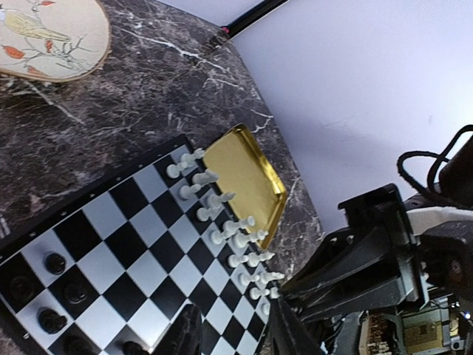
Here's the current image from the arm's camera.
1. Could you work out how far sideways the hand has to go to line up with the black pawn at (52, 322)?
12.3cm left
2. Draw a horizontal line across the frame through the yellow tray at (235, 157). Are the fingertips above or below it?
below
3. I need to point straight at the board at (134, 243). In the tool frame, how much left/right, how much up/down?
8.8cm left / 5.0cm down
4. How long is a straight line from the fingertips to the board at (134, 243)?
14.5cm
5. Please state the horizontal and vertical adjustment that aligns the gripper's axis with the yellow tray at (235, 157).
0.4cm right / 5.2cm down
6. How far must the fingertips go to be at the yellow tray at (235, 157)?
34.2cm
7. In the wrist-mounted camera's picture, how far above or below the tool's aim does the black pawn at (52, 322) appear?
5.2cm down
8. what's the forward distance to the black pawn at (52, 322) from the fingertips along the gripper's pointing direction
1.0cm
